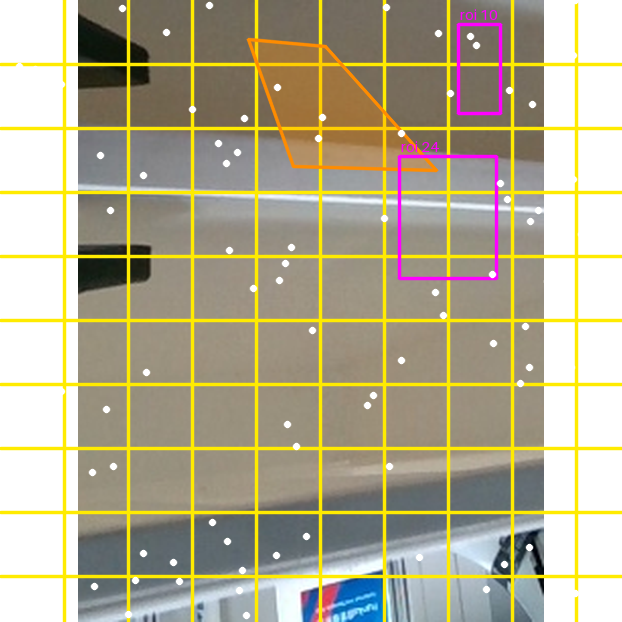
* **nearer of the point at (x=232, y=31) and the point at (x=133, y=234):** the point at (x=133, y=234)
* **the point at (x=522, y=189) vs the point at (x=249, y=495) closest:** the point at (x=249, y=495)
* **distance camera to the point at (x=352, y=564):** 14.7 centimetres
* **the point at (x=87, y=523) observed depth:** 13.1 centimetres
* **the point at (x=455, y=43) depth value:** 20.6 centimetres
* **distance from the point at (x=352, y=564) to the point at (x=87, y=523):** 4.7 centimetres
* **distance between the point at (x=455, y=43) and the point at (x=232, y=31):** 6.2 centimetres
